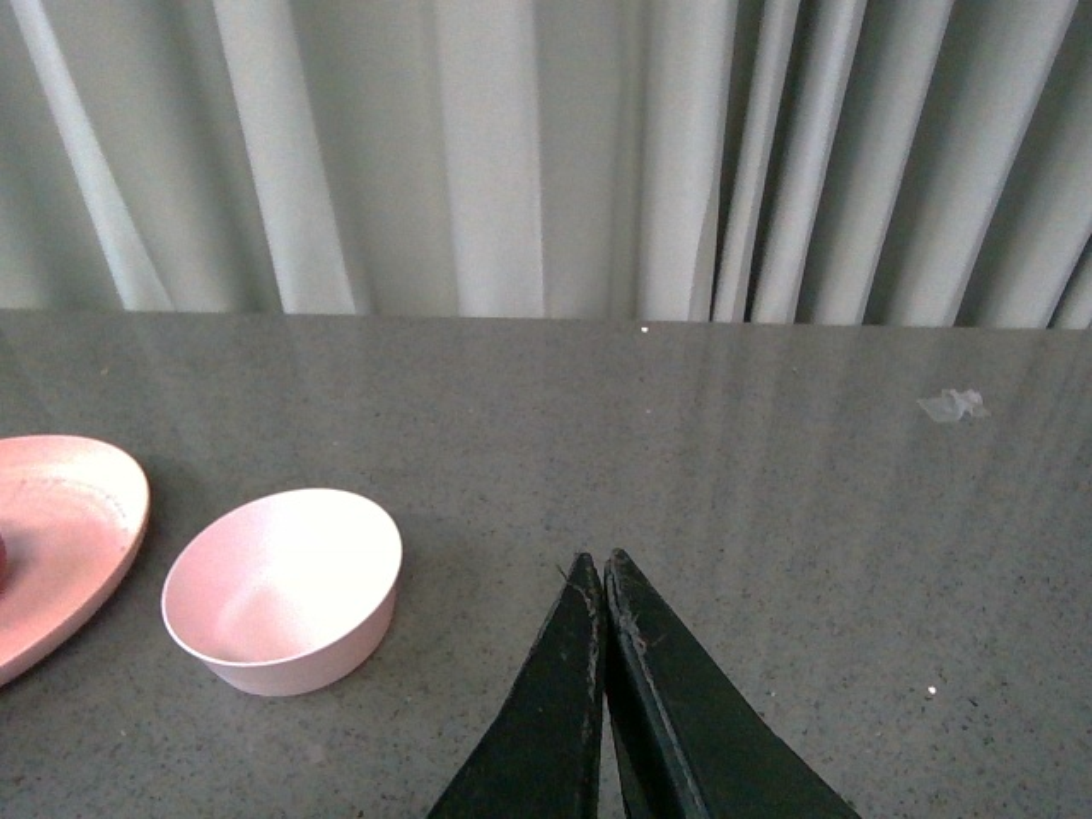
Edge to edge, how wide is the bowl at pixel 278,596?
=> 11.9 cm
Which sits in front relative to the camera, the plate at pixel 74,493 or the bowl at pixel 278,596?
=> the bowl
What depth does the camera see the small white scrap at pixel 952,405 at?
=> 57.0 cm
